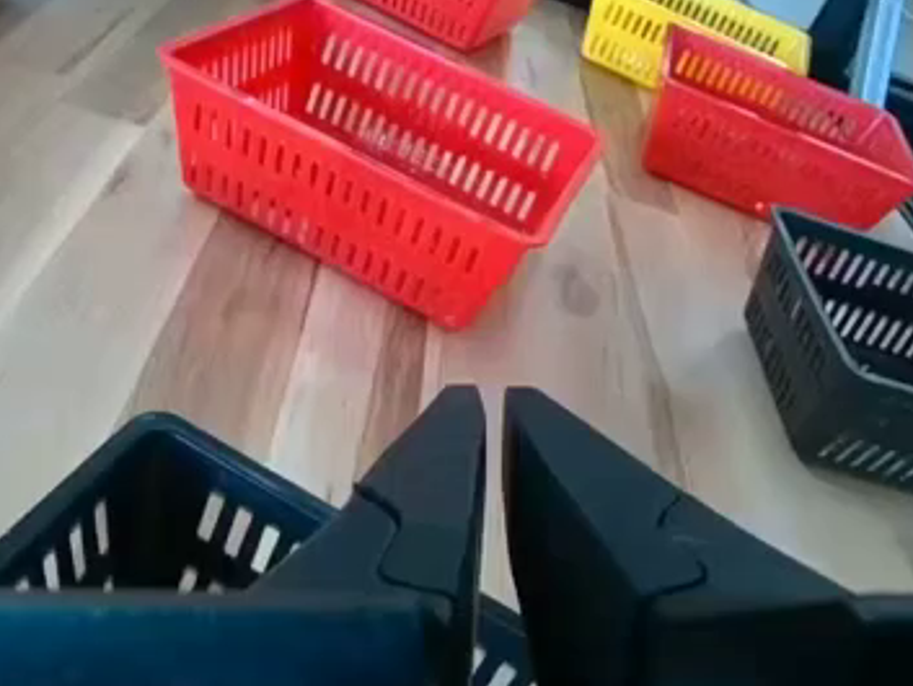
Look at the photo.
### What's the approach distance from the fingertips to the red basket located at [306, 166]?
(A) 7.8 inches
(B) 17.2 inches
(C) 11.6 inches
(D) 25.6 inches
(A)

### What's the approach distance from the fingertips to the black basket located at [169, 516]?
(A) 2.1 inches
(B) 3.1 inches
(A)

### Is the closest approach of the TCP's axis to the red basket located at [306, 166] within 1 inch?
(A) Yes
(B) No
(B)

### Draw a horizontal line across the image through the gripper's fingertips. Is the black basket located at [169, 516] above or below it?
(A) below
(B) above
(A)

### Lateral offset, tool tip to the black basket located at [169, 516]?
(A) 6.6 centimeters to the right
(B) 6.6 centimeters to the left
(B)

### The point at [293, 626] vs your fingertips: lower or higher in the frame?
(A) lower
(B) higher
(A)

